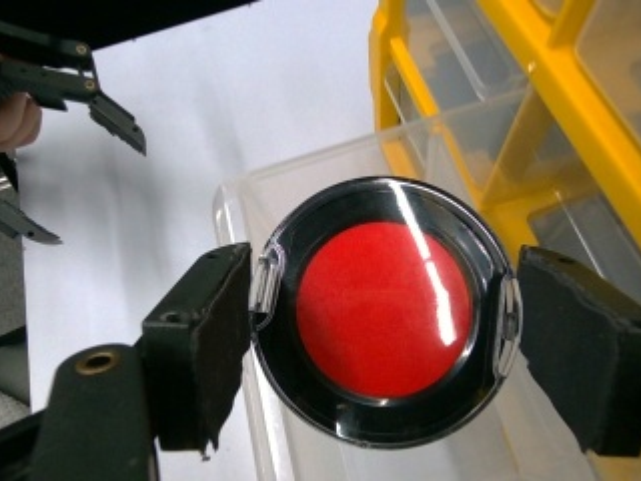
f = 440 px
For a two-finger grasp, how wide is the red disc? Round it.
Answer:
0.04 meters
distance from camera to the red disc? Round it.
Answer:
0.09 meters
